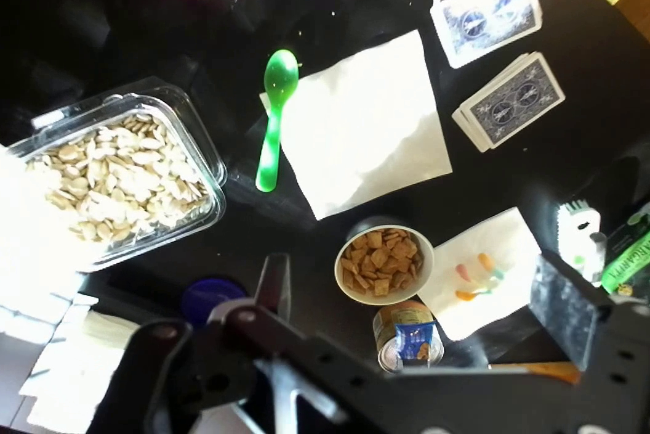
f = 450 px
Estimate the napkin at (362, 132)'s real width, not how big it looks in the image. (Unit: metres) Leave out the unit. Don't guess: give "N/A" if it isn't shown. 0.167
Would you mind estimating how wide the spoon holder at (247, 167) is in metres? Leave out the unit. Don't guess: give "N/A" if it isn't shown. N/A
